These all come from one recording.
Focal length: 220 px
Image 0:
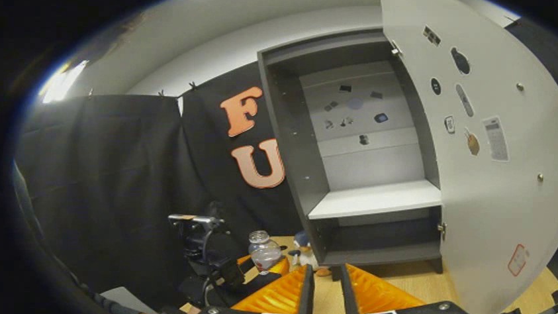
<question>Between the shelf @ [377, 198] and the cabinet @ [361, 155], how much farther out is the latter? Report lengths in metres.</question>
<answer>0.252m</answer>
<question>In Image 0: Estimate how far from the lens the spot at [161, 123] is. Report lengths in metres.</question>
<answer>1.278m</answer>
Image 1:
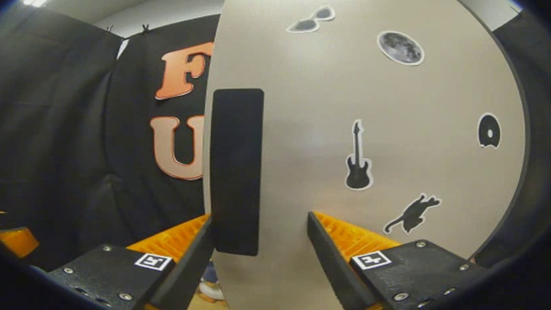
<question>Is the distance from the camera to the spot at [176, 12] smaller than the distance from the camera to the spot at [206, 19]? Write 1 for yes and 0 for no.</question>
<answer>0</answer>
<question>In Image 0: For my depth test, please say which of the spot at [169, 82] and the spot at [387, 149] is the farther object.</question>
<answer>the spot at [169, 82]</answer>
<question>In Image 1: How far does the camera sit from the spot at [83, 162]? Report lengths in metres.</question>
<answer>0.805m</answer>
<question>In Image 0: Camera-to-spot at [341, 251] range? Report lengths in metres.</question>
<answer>0.672m</answer>
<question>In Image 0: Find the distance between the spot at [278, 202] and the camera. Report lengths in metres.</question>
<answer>1.233m</answer>
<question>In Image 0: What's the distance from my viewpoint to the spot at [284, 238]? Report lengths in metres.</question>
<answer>1.167m</answer>
